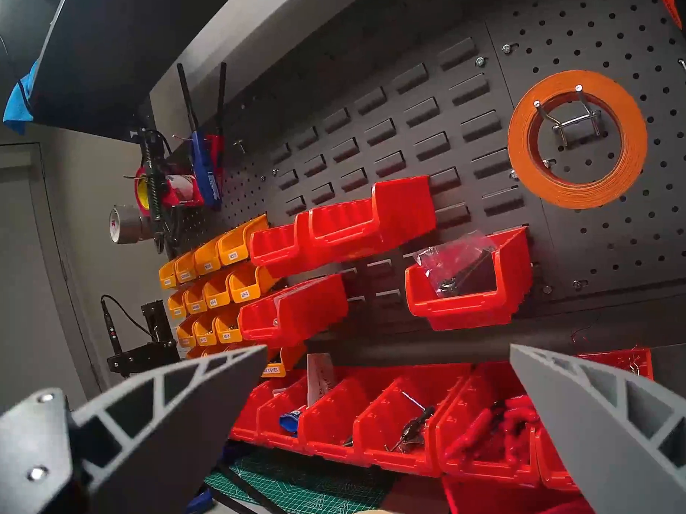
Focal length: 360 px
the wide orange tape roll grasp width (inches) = 4.5
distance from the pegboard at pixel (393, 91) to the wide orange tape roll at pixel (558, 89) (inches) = 11.2
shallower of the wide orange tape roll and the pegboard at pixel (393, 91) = wide orange tape roll
